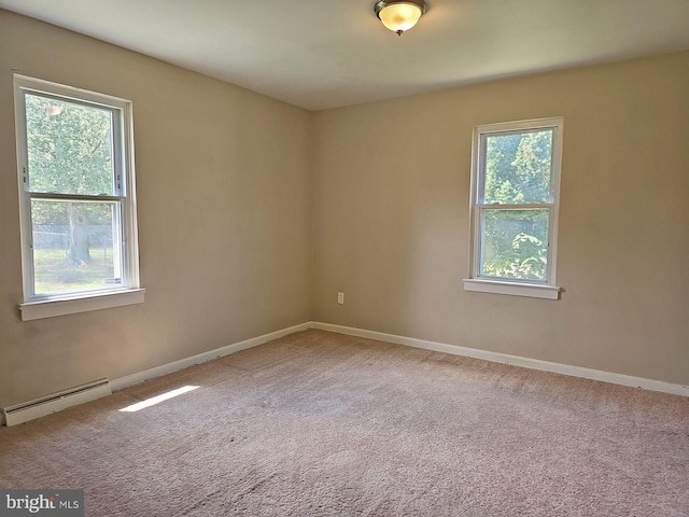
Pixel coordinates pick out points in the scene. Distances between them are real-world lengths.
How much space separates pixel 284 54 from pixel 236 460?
9.01ft

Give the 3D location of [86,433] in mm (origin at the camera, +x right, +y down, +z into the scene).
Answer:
(-1523, 1034, 2516)

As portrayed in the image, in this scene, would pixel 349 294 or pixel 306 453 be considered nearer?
pixel 306 453

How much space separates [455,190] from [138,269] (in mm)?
2838

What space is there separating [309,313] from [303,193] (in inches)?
56.3

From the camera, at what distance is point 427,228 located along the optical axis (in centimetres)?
421

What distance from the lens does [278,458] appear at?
228cm

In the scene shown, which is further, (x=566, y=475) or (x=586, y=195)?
(x=586, y=195)

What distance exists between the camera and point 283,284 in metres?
4.68

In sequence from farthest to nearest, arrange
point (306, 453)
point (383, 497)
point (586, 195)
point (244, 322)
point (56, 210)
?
point (244, 322), point (586, 195), point (56, 210), point (306, 453), point (383, 497)

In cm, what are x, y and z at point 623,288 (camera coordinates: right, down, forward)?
(219, 23, 333)

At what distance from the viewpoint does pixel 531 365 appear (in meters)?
3.74

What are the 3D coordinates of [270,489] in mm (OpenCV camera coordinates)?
(-349, 1093, 2016)

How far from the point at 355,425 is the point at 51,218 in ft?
7.90

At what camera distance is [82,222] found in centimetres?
299

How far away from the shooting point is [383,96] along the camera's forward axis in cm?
427

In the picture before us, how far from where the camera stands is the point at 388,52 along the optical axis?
3123 millimetres

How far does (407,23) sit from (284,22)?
30.1 inches

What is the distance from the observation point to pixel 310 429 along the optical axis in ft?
8.59

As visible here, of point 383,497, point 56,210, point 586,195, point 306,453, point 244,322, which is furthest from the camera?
point 244,322

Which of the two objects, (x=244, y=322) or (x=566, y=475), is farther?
(x=244, y=322)

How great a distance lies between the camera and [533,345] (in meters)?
3.74

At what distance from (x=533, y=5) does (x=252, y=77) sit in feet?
7.48
